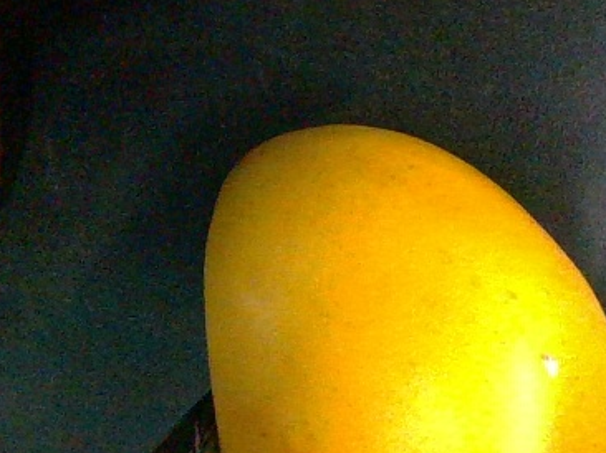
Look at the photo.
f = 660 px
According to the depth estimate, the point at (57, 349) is 14.1 cm from the camera.
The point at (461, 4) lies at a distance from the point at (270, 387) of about 6.7 cm.
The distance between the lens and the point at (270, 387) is 7.6 cm.
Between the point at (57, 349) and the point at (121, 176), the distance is 4.1 cm.
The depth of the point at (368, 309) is 7.2 cm.
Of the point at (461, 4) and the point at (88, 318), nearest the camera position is the point at (461, 4).
